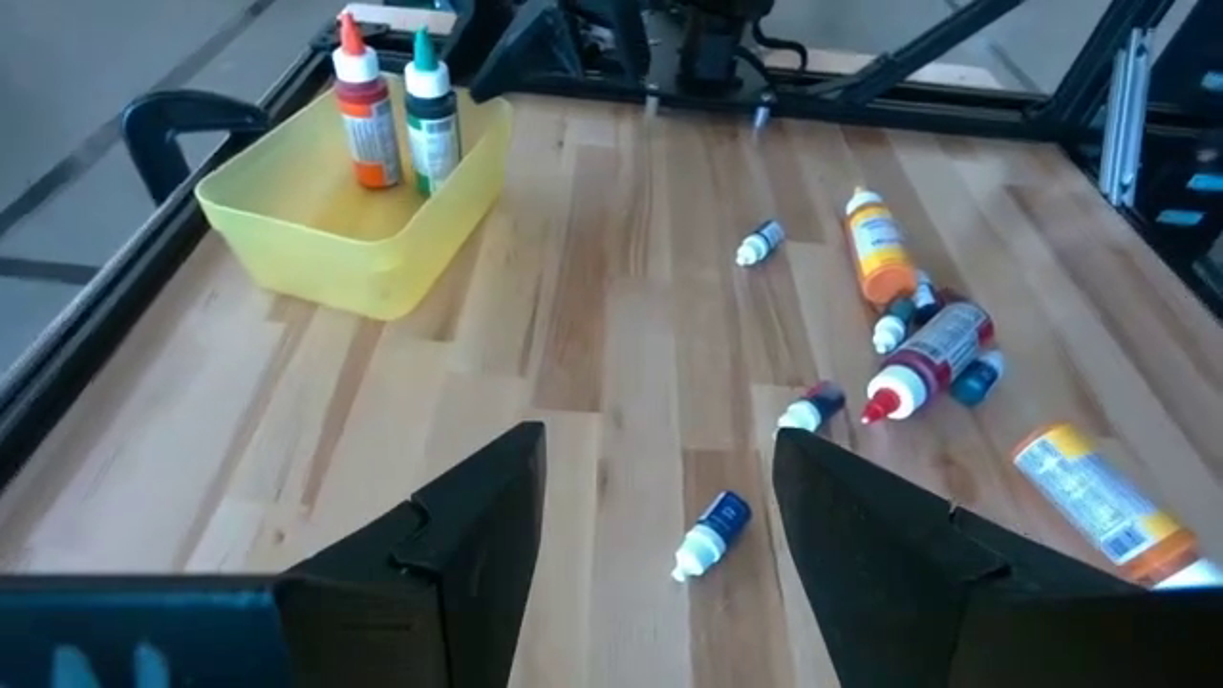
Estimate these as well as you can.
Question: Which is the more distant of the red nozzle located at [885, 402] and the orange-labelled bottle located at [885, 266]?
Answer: the orange-labelled bottle

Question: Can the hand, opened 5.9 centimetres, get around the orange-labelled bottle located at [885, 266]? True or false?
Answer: true

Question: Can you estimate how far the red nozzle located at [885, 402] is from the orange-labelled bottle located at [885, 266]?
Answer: 11.6 centimetres

